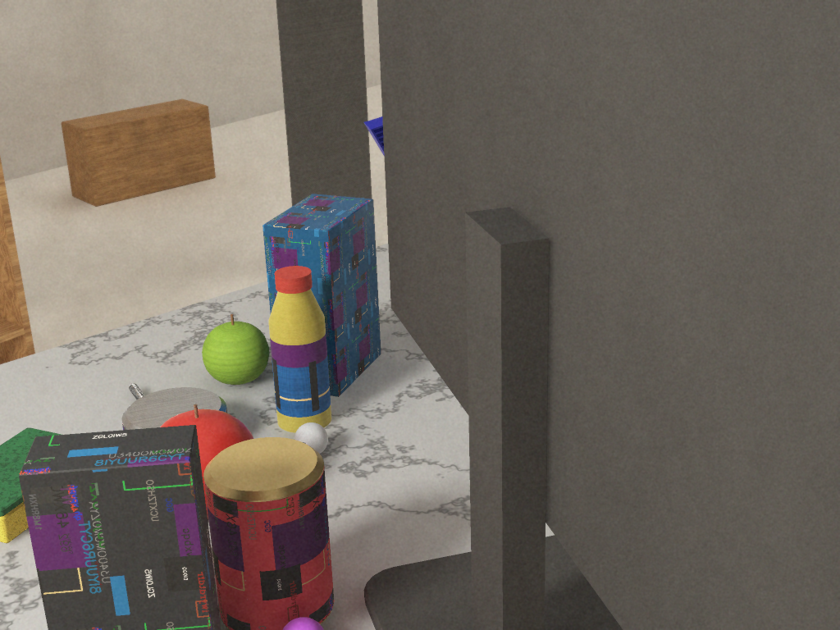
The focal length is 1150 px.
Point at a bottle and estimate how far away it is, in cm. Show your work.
Pixel: (299, 352)
Opposite edges: (292, 266), (305, 423)
Size in the image = √((305 - 292)² + (423 - 266)²) = 158 px
Real size ≈ 13.3 cm
Depth = focal length · real size / size in the image = 1150 · 13.3 / 158 = 96.8 cm
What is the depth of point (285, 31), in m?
2.808
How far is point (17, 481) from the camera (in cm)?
85.7
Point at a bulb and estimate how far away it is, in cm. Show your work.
Pixel: (312, 435)
Opposite edges: (299, 427), (327, 443)
Size in the image = √((327 - 299)² + (443 - 427)²) = 32 px
Real size ≈ 2.6 cm
Depth = focal length · real size / size in the image = 1150 · 2.6 / 32 = 93.4 cm
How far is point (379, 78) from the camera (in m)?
5.289
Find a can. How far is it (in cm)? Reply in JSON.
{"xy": [269, 533], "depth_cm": 68.7}
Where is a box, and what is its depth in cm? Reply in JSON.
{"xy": [337, 275], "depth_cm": 100.1}
